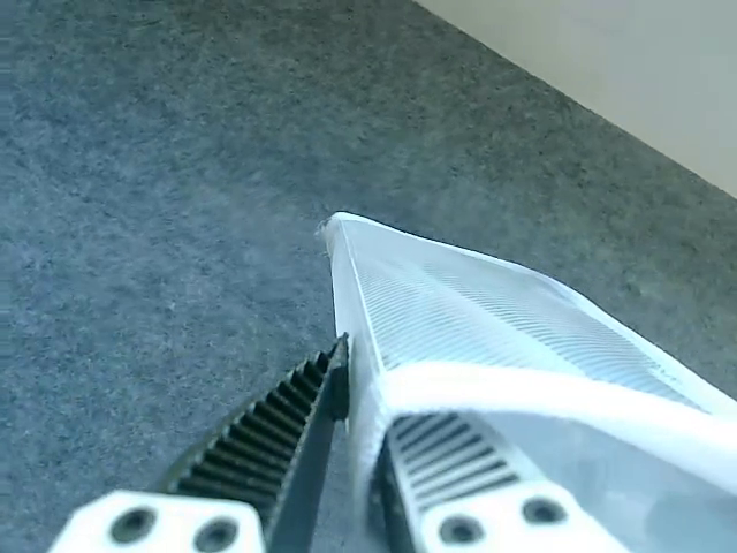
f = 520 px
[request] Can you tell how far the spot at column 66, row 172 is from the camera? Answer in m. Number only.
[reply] 0.369
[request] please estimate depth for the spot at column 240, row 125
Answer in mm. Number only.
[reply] 402
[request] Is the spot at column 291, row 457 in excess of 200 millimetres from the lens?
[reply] No.
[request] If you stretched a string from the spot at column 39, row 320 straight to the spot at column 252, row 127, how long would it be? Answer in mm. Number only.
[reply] 200
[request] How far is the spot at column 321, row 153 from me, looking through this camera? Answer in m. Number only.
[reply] 0.406
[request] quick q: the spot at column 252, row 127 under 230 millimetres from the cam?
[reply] No.
